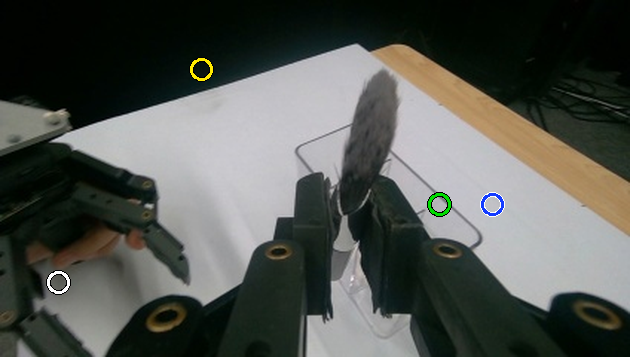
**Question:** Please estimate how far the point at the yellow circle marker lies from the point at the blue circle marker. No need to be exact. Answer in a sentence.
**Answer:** In the real scene, the point at the yellow circle marker and the point at the blue circle marker are separated by 656 mm, point to point.

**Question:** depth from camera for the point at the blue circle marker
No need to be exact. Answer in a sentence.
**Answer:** The point at the blue circle marker sits 329 mm from the camera.

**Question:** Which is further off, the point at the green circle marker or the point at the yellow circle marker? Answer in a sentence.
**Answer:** Of the pair the point at the green circle marker and the point at the yellow circle marker, the one farther out is the point at the yellow circle marker.

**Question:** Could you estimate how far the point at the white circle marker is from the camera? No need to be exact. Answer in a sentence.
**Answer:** Measured from the camera, the point at the white circle marker is 282 mm away.

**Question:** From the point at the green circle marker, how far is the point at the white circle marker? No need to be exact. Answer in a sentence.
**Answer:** Going straight from the point at the green circle marker to the point at the white circle marker covers 324 mm.

